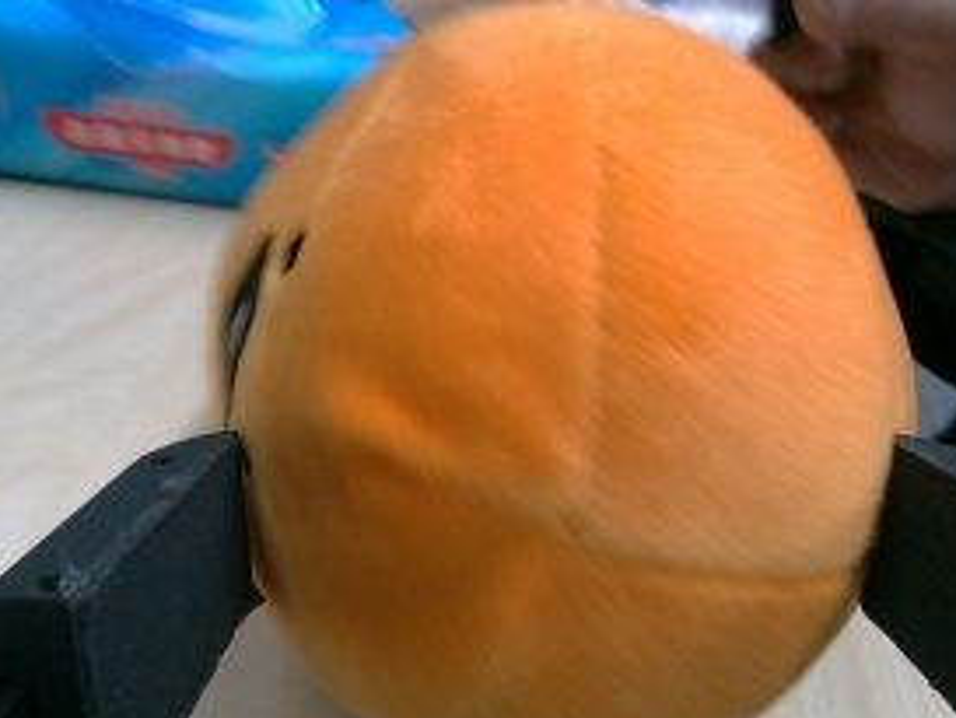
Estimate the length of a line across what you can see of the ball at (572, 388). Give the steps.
True size ≈ 7.6 cm
Endpoints: (250, 456), (898, 321)
Apparent size = sqrt((898 - 250)^2 + (456 - 321)^2) = 662 px
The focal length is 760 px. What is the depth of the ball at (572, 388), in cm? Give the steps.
Depth = focal length * true size / apparent size = 760 * 7.6 / 662 = 8.7 cm
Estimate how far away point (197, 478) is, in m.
0.080
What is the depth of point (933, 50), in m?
0.187
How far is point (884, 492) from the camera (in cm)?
9.0
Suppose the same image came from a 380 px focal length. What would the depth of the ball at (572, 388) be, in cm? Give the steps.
Depth = focal length * true size / apparent size = 380 * 7.6 / 662 = 4.4 cm
